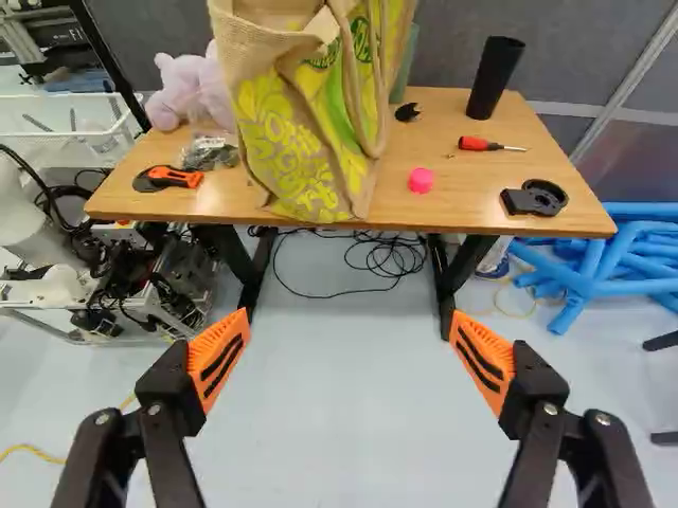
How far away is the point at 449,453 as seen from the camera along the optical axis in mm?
852

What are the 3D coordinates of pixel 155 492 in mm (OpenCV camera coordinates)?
(-61, 72, 78)

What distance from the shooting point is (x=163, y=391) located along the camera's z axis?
10.7 centimetres

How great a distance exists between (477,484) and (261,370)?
830mm

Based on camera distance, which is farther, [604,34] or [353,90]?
[604,34]

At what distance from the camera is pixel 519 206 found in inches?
19.34

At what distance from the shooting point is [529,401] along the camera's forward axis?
110 mm

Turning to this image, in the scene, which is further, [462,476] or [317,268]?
[317,268]

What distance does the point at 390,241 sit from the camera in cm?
135.1

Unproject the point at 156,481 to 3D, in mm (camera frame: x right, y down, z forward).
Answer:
(-63, 71, 81)

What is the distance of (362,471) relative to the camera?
821 mm

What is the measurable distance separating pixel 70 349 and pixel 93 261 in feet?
2.14

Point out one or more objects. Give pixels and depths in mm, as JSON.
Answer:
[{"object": "table", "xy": [457, 189], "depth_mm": 539}]

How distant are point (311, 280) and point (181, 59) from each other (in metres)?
0.87

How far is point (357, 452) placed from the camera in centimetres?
84.8

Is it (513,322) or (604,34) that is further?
(513,322)

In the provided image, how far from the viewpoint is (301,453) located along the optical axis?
844 millimetres

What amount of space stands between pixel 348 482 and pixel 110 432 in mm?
952
